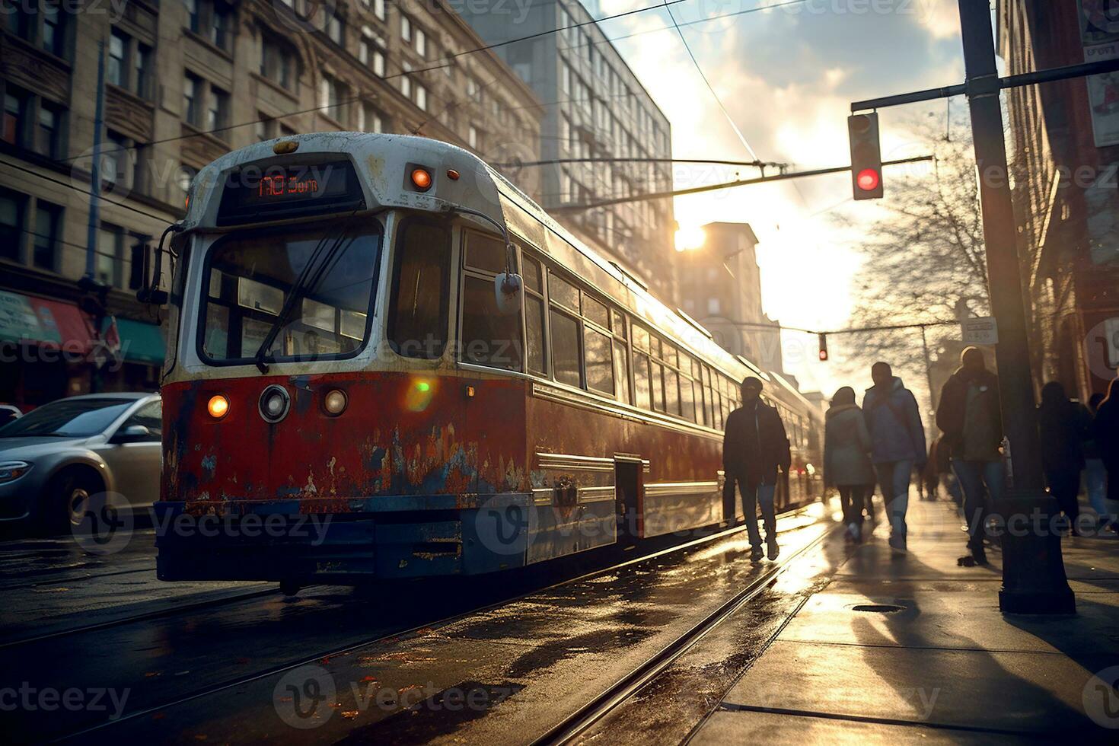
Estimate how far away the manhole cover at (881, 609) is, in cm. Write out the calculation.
Opposite edges: (851, 608), (903, 609)
Real size ≈ 32.7 cm
Size in pixels = √((903 - 851)² + (609 - 608)²) = 52 px
Focal length ≈ 980 px
Depth = focal length × real size / size in pixels = 980 × 32.7 / 52 = 616.3 cm
